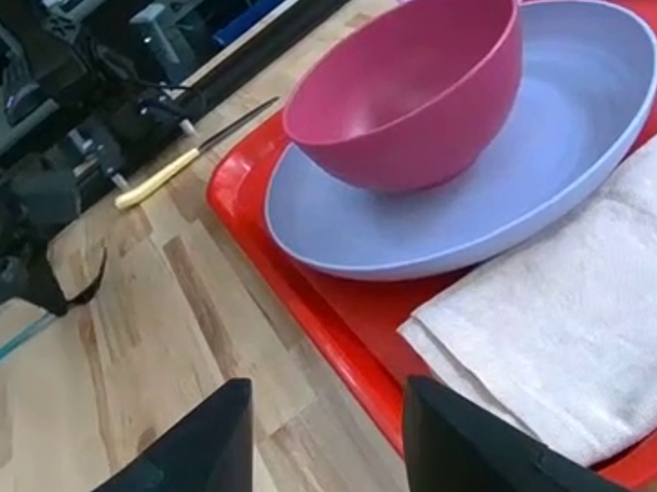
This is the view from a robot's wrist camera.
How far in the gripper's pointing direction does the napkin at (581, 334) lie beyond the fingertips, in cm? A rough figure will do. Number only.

14

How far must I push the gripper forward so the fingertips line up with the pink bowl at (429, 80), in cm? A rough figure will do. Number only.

34

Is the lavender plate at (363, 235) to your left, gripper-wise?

no

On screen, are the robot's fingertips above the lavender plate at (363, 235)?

no

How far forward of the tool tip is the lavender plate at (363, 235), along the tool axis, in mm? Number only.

282

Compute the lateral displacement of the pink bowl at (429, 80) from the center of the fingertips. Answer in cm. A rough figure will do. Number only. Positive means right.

10

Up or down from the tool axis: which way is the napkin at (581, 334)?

down

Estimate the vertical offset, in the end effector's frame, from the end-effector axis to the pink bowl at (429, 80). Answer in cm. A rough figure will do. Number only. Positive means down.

-6

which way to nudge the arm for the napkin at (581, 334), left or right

right

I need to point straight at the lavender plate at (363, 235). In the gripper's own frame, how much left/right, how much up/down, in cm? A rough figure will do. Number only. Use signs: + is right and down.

[5, 4]

